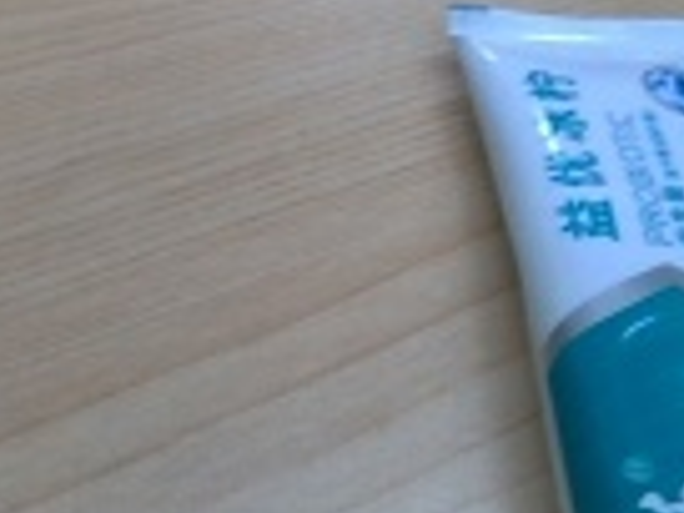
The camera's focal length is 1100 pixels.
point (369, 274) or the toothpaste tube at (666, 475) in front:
toothpaste tube at (666, 475)
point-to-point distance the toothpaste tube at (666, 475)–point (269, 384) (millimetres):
57
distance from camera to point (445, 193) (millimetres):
191
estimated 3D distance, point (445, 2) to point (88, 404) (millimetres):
107
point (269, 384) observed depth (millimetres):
167
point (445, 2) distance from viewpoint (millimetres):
217
